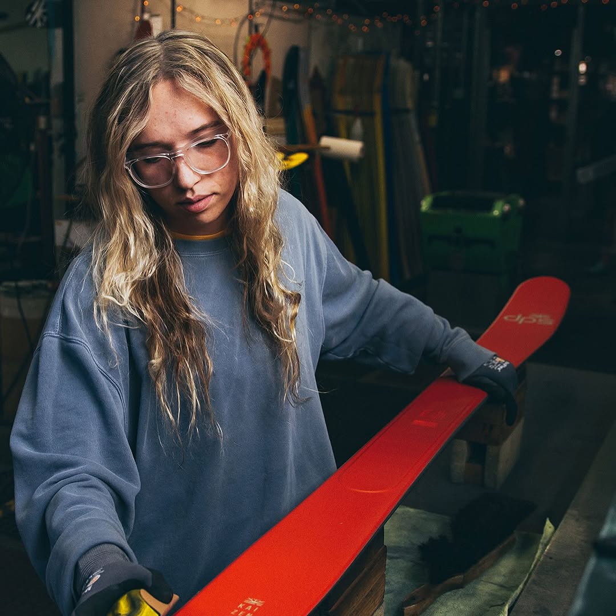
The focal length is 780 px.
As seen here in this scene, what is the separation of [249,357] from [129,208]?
36 cm

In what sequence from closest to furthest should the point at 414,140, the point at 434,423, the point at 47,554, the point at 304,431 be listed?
the point at 47,554, the point at 304,431, the point at 434,423, the point at 414,140

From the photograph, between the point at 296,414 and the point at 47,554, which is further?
the point at 296,414

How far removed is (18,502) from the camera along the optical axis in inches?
46.9

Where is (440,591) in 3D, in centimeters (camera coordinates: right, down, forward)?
(37, 78, 215)

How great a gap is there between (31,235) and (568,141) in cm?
583

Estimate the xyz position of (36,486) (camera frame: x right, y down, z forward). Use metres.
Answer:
(-0.41, 0.27, 1.18)

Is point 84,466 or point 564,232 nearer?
point 84,466

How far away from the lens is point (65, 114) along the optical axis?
407 cm

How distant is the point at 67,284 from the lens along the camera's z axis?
1.28 meters

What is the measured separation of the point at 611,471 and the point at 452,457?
0.59m

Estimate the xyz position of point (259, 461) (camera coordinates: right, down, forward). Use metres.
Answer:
(-0.10, 0.30, 1.54)

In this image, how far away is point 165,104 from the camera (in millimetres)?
1303

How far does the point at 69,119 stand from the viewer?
4.08m

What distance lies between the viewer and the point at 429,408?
2078mm

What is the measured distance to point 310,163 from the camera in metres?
5.54

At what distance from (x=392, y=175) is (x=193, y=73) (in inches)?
209

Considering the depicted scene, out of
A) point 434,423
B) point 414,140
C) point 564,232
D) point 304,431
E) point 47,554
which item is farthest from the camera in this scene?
point 564,232

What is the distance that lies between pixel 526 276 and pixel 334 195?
6.87ft

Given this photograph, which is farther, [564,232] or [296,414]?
[564,232]

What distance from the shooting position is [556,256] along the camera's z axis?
25.8 ft

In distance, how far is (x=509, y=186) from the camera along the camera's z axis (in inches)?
354

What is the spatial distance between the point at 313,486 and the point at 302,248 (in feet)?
1.69
